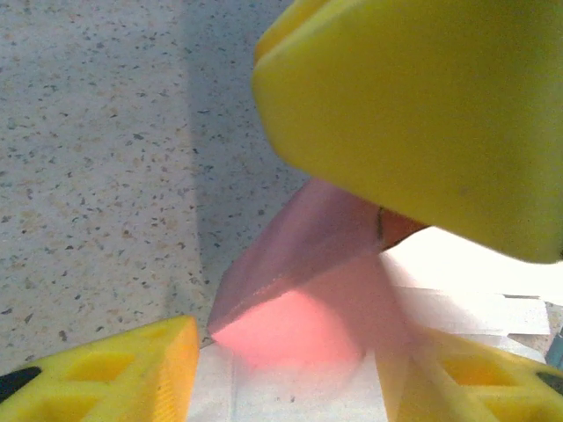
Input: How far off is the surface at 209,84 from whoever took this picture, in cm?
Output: 20.3 centimetres
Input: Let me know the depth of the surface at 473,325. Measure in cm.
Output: 21.7 centimetres
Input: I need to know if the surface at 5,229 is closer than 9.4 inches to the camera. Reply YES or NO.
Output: YES
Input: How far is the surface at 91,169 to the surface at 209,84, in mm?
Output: 84 millimetres
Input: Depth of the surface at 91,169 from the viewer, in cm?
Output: 16.0 centimetres
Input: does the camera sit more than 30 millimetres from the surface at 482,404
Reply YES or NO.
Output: YES
